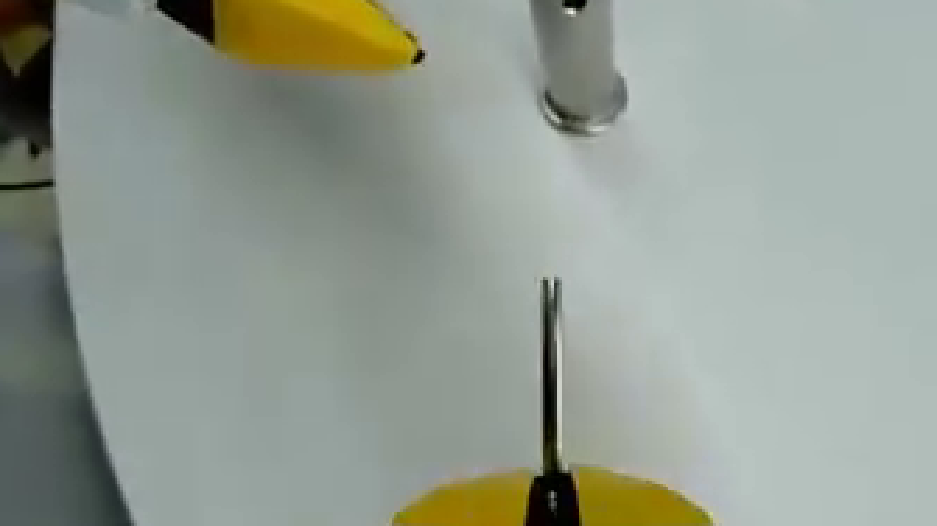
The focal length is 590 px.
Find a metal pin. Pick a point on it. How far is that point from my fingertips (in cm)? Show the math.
Where the fingertips would meet: pixel (560, 481), depth ≈ 12.5 cm
Metal pin: pixel (583, 99), depth ≈ 15.6 cm
Ahead = object depth - fingertip depth = 15.6 - 12.5 = 3.1 cm
Right of the fingertips ≈ 0.7 cm
Down from the fingertips ≈ -9.1 cm
Total distance = √(ahead² + right² + down²) = √(3.1² + 0.7² + (-9.1)²) = 9.6 cm
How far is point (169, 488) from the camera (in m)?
0.15
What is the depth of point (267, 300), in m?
0.17
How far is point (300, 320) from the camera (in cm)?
16.5
